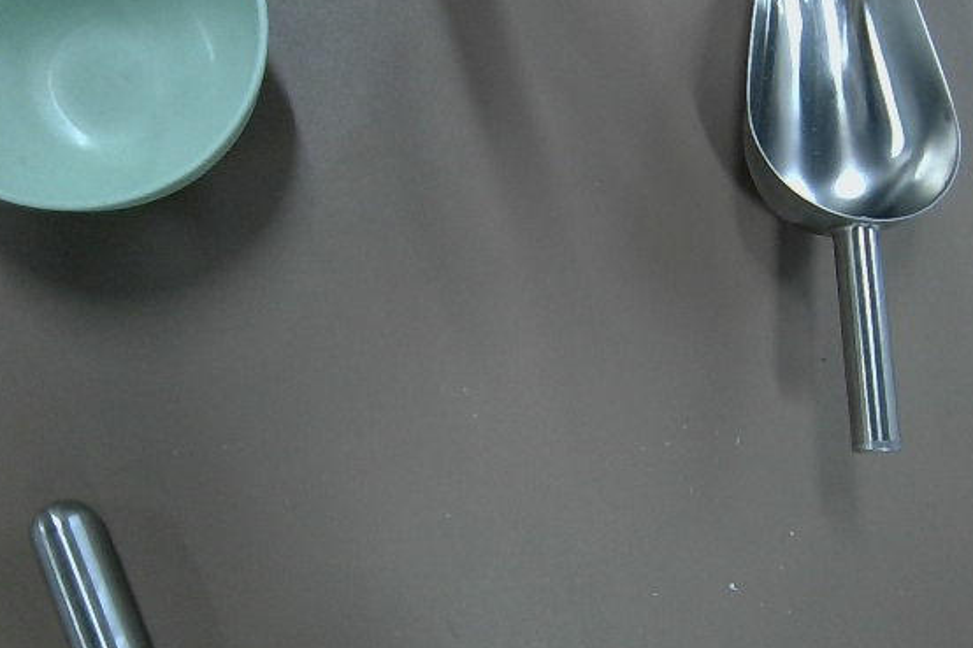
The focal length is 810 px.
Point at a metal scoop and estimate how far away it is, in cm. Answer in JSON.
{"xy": [850, 132], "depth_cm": 36.1}
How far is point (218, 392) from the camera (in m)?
0.338
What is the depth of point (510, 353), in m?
0.357
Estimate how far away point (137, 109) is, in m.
0.333
